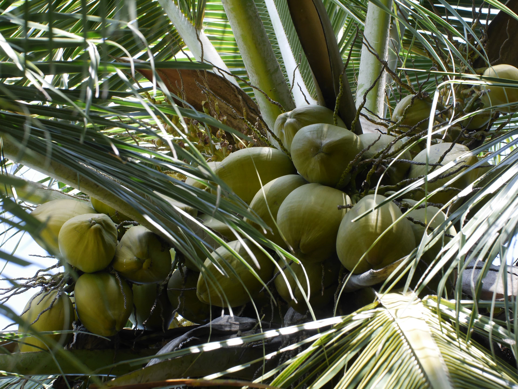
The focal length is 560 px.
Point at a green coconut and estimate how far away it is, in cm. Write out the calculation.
Pixel: (252, 167)
Edges: (220, 178), (289, 159)
Apparent span = √((289 − 220)² + (178 − 159)²) = 72 px
True span ≈ 19.9 cm
Distance from the camera = focal length × true span ÷ apparent span = 560 × 19.9 ÷ 72 = 154.8 cm
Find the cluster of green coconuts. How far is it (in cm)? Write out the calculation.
Pixel: (96, 277)
Edges: (37, 241), (204, 317)
Apparent span = √((204 − 37)² + (317 − 241)²) = 183 px
True span ≈ 50.4 cm
Distance from the camera = focal length × true span ÷ apparent span = 560 × 50.4 ÷ 183 = 154.2 cm
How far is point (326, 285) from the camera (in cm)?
137.9
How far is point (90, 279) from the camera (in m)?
1.514
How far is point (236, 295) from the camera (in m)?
1.425
